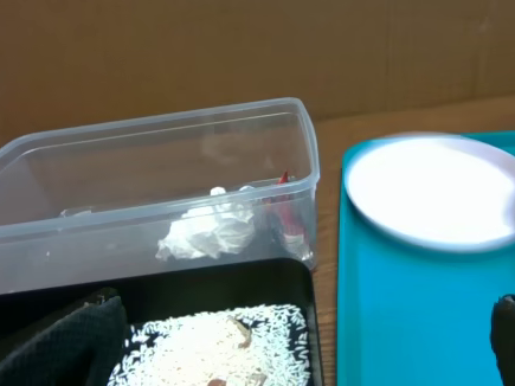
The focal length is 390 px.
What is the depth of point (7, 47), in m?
0.535
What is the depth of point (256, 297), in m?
0.296
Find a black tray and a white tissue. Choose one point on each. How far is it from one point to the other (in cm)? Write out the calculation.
Black tray: pixel (181, 293), depth ~ 28.8 cm
White tissue: pixel (212, 231), depth ~ 28.4 cm
Offset in the image plane ~ 5.3 cm
Depth offset = 28.8 - 28.4 = 0.4 cm
Total distance = sqrt(offset in the image plane**2 + depth offset**2) = sqrt(5.3**2 + 0.4**2) = 5.3 cm
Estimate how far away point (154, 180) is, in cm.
44.8
